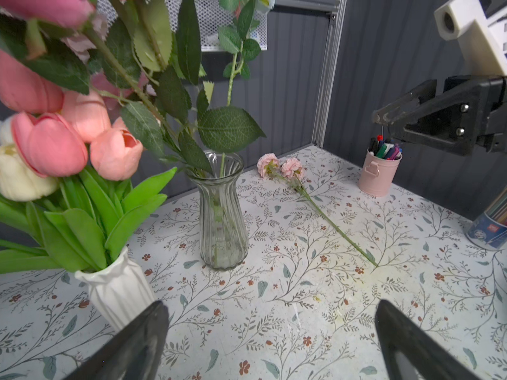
Input: Give me the side offset to the green stem near (x=19, y=247), measured from the fingertips. A rough figure will do.
Output: Left: 22 cm
Input: Quick one: lateral offset from the jaws to the white vase near (x=120, y=292)? A rough figure will do.
Output: Left: 17 cm
Input: Still short of the green stem near (x=19, y=247) after the jaws advance 20 cm straight ahead?
Output: No
Input: How far is it, along the gripper's heading, from the fingertips to the white vase near (x=120, y=292)? A rough figure will do.
Output: ~11 cm
